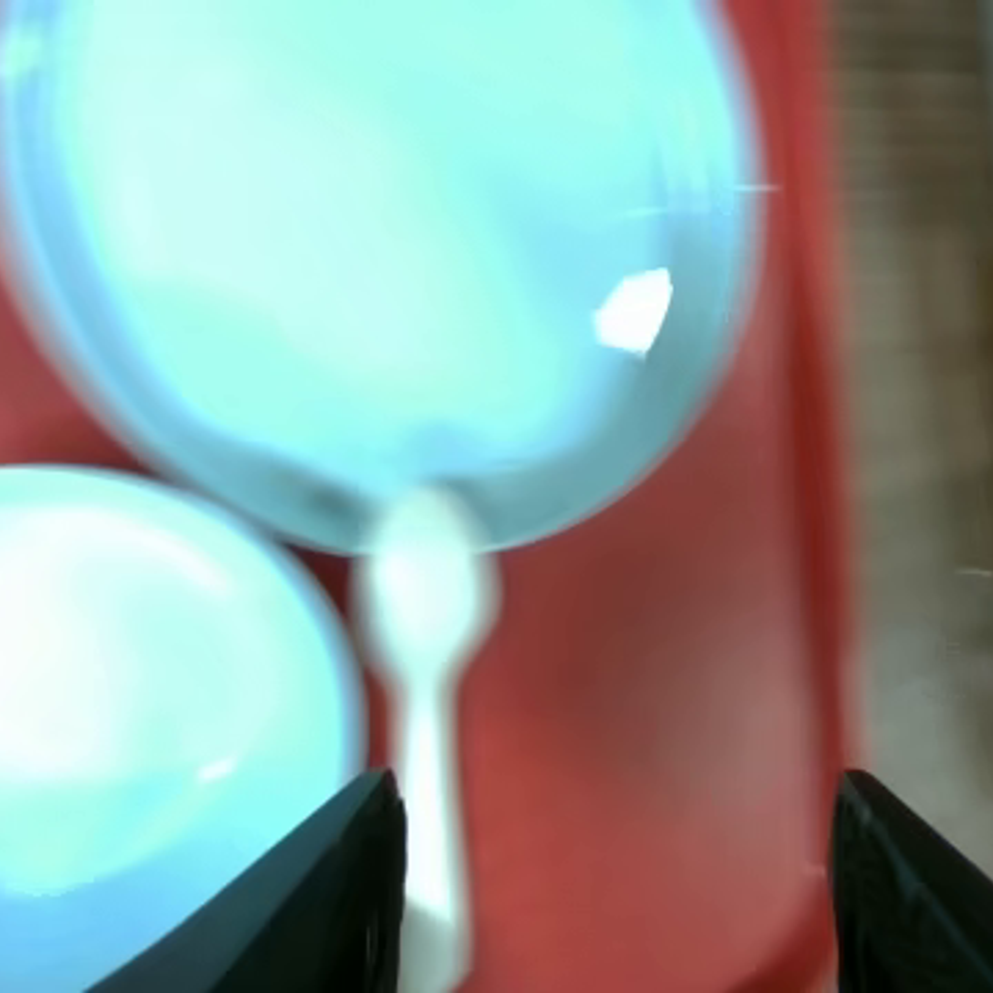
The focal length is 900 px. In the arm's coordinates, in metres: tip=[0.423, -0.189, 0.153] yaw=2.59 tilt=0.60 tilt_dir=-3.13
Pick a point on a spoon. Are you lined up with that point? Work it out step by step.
Spoon: pixel (423, 575)
Where the gripper would land, going straight down: (322, 556)
Error right in the image ≈ 0.020 m
Error up in the image ≈ -0.003 m
Image right, in the arm's axes = (cos(yaw), sin(yaw)) = (cos(2.59), sin(2.59)) = (-0.852, 0.524)
Image up, in the arm's axes = (-sin(yaw), cos(yaw)) = (-0.524, -0.852)
Move = error right · image right + error up · image up = 0.020 · (-0.852, 0.524) + (-0.003) · (-0.524, -0.852) = (-0.015, 0.013) m
New position = tip + move = (0.423, -0.189) + (-0.015, 0.013) = (0.408, -0.176) m
Distance to move = √((-0.015)² + 0.013²) = 0.01985 m
Lined up (within 0.02 m)? 0.01985 < 0.02, so yes
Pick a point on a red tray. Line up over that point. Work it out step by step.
Red tray: pixel (657, 690)
Where the gripper would land, going straight down: (322, 556)
Error right in the image ≈ 0.108 m
Error up in the image ≈ -0.059 m
Image right, in the arm's axes = (cos(yaw), sin(yaw)) = (cos(2.59), sin(2.59)) = (-0.852, 0.524)
Image up, in the arm's axes = (-sin(yaw), cos(yaw)) = (-0.524, -0.852)
Move = error right · image right + error up · image up = 0.108 · (-0.852, 0.524) + (-0.059) · (-0.524, -0.852) = (-0.061, 0.107) m
New position = tip + move = (0.423, -0.189) + (-0.061, 0.107) = (0.362, -0.082) m
Distance to move = √((-0.061)² + 0.107²) = 0.123 m
Lined up to begin with (within 0.02 m)? 0.123 ≥ 0.02, so no
